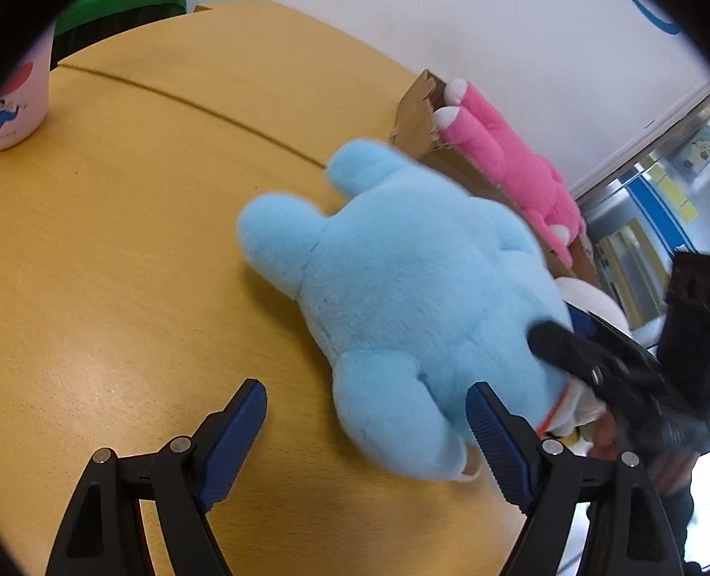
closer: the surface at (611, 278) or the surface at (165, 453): The surface at (165, 453).
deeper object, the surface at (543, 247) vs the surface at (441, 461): The surface at (543, 247).
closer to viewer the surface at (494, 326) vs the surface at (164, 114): The surface at (494, 326).
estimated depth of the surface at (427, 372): 4.9 inches.
